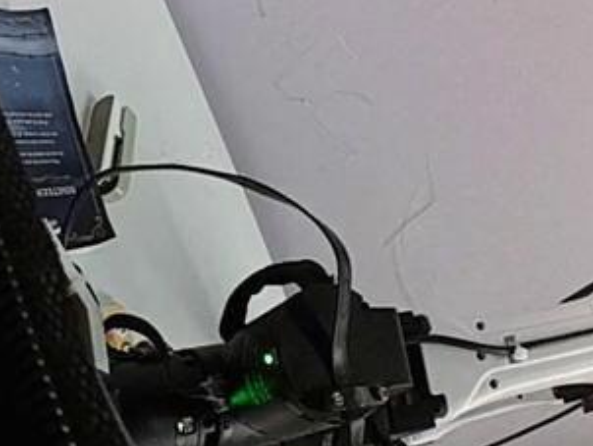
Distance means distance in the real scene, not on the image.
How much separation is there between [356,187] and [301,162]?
0.255 ft

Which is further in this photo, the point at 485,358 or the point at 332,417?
the point at 485,358

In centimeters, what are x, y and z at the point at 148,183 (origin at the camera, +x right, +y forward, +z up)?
(-14.7, 65.2, 3.9)

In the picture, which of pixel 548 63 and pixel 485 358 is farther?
pixel 548 63

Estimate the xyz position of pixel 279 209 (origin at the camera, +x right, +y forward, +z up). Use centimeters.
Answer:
(-2.2, 85.8, 1.8)

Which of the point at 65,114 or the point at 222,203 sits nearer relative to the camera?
the point at 65,114

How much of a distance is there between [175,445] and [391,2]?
2.091ft

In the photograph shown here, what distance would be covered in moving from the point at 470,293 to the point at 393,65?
0.968ft

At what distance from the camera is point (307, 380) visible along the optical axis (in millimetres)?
255

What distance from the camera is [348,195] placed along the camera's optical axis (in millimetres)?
846

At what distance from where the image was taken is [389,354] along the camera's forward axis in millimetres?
283

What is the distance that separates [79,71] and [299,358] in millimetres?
449

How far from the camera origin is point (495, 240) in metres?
0.802

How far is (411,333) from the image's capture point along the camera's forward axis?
14.77 inches

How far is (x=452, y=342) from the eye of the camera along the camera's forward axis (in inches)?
15.01

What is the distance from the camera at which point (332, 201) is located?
0.853m

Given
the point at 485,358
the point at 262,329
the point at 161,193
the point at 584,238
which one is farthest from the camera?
the point at 584,238

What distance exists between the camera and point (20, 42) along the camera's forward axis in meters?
0.493

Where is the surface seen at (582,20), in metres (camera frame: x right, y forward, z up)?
(0.342, 0.717, 0.229)

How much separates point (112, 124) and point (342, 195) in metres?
0.351

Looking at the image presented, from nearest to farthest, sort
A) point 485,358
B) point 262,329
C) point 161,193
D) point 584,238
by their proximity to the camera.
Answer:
point 262,329
point 485,358
point 161,193
point 584,238

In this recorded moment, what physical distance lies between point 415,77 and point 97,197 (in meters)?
0.436

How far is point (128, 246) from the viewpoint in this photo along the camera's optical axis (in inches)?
23.06
